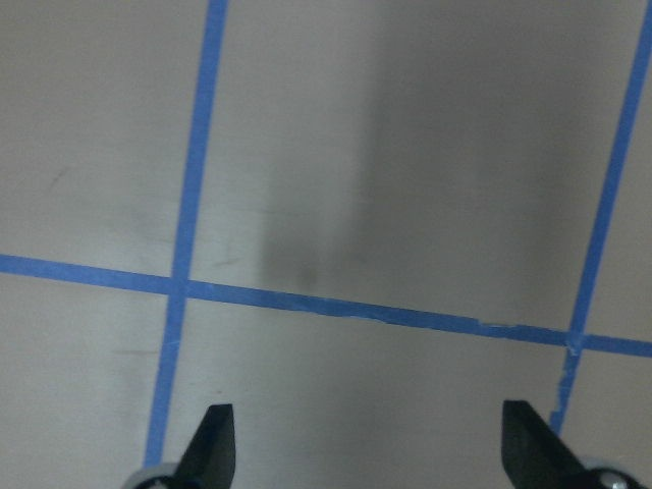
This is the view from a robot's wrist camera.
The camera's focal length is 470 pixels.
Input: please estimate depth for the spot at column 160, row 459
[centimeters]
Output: That's 27.7cm.
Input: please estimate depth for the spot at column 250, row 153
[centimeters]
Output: That's 25.8cm.
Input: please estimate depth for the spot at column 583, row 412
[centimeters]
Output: That's 29.9cm.
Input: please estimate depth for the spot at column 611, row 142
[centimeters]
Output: That's 27.6cm.
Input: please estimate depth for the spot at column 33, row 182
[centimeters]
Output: That's 24.9cm.
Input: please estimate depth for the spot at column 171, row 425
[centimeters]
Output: That's 27.5cm.
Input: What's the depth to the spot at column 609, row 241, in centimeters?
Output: I'd say 28.5cm.
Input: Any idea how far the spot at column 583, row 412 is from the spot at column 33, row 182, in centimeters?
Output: Close to 35.1cm.
